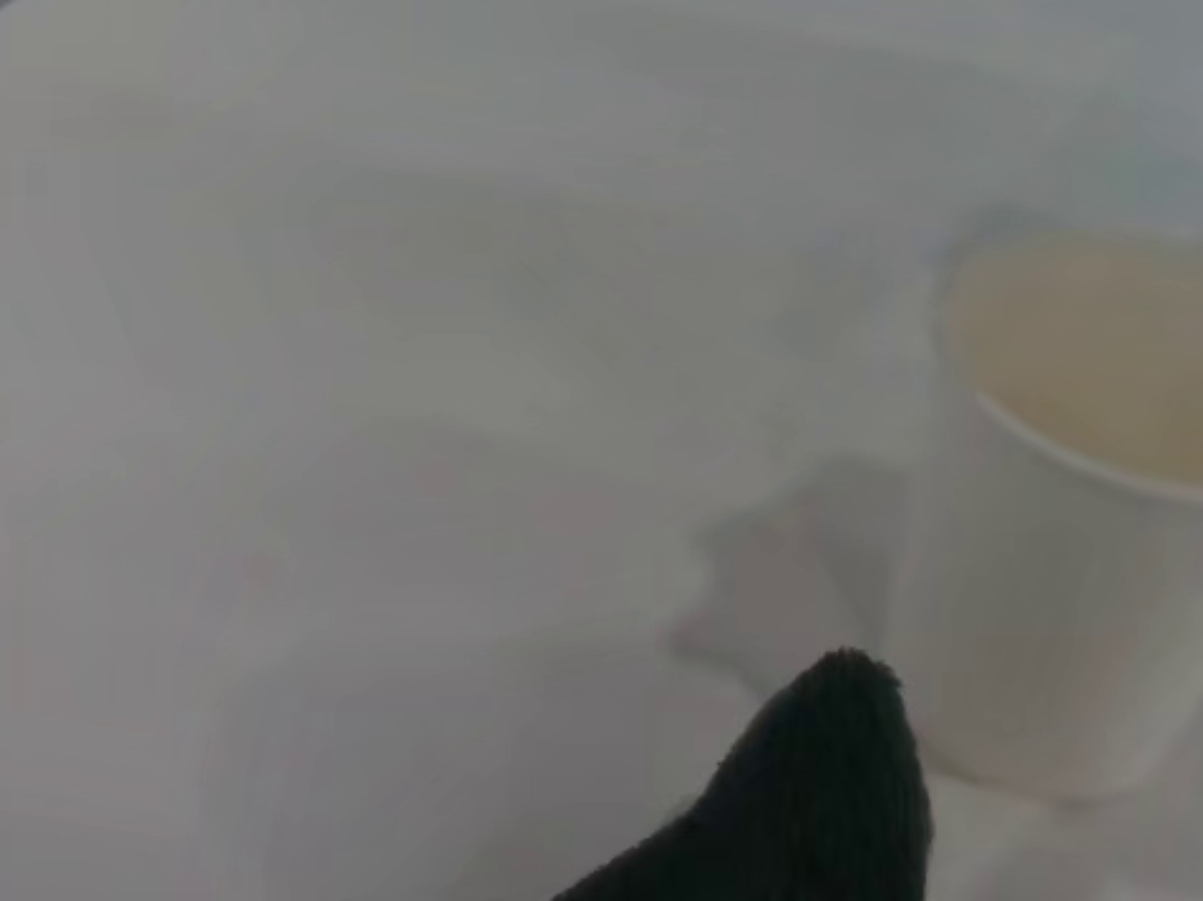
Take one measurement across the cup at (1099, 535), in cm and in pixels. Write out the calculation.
True size ≈ 9.8 cm
Endpoints: (1059, 793), (1146, 241)
Size in pixels = sqrt((1146 - 1059)^2 + (793 - 241)^2) = 559 px
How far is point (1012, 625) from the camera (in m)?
0.249
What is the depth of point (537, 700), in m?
0.284
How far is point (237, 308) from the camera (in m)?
0.377
